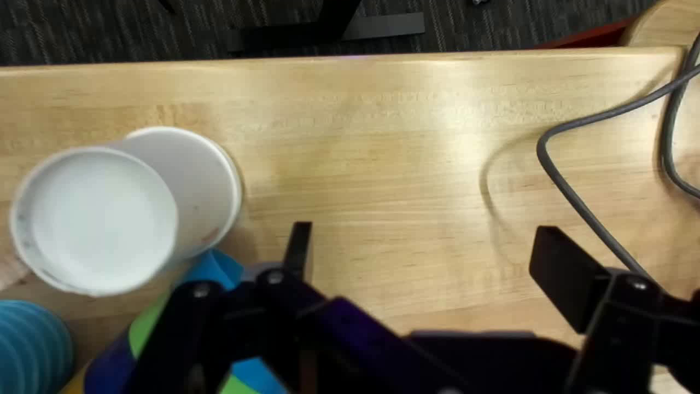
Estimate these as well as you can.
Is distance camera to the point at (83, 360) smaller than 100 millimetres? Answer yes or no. No.
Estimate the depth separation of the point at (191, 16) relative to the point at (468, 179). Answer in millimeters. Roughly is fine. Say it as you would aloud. Seven hundred thirty-three millimetres.
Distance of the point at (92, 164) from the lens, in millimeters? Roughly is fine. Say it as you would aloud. One hundred fifty-four millimetres.
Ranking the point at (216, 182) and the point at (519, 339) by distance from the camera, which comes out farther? The point at (216, 182).
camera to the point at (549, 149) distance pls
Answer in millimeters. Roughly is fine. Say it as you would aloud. Two hundred ninety-eight millimetres.
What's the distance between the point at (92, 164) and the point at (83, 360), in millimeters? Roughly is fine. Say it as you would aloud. One hundred seventy millimetres.
